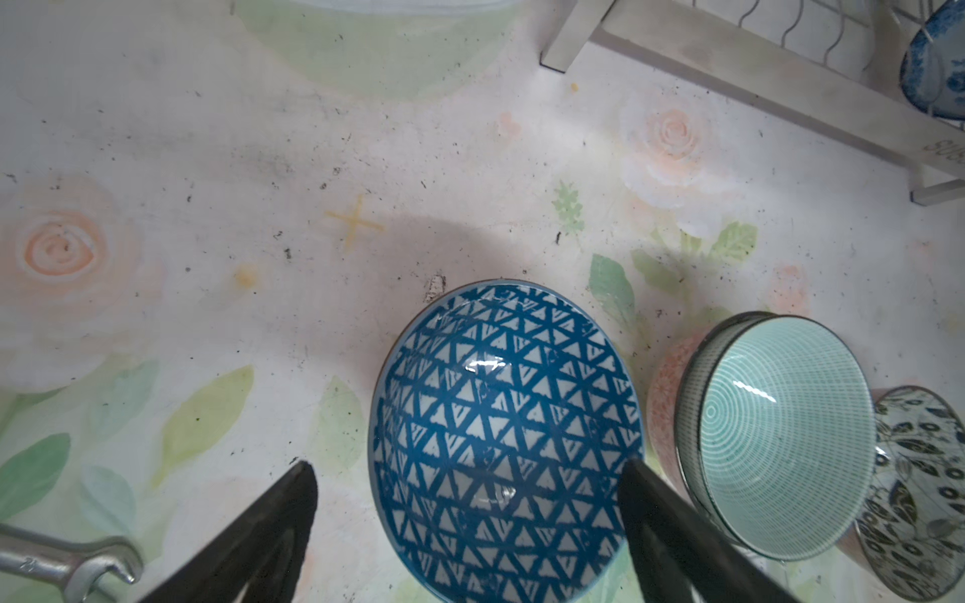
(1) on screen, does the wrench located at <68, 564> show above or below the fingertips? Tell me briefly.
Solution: In the image, the wrench located at <68, 564> is below the fingertips.
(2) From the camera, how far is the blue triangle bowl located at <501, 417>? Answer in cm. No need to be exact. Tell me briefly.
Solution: Roughly 18 cm from the viewpoint.
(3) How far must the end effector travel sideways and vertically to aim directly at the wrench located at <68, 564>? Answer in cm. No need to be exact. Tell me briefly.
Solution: 18 cm to the left and 9 cm down.
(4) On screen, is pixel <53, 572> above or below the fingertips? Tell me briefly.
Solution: Pixel <53, 572> appears below the fingertips in the image.
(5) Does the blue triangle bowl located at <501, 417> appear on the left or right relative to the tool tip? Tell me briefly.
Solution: Right, that's it.
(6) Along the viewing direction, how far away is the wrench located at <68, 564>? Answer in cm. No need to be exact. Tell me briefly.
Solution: 15 cm or so.
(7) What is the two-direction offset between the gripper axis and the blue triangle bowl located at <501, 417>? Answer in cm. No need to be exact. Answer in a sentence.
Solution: Go 2 cm to the right and 5 cm down.
